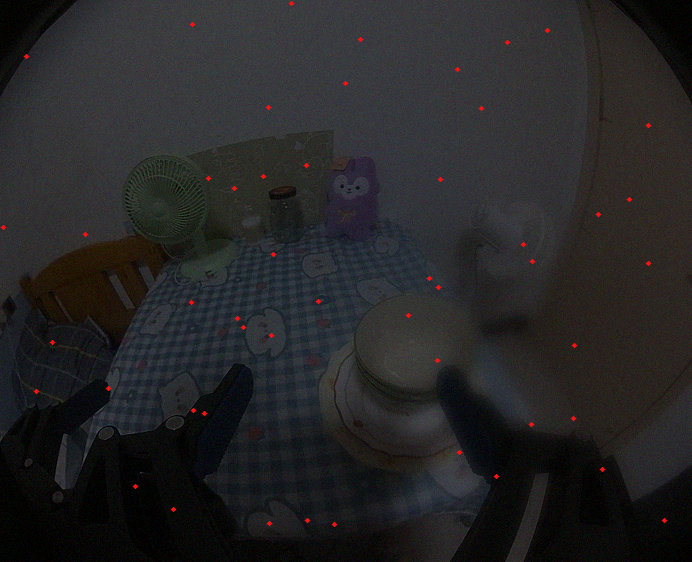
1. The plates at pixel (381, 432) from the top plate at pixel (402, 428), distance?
3.0 centimetres
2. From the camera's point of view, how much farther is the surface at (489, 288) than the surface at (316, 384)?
73.5 centimetres
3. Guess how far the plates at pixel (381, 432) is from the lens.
26.6 centimetres
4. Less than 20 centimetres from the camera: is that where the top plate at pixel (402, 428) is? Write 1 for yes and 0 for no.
0
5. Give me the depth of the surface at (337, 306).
48.6 centimetres
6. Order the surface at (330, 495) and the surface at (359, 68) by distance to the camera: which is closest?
the surface at (330, 495)
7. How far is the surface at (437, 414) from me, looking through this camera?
28.6 centimetres
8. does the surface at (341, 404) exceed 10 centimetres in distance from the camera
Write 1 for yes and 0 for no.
1
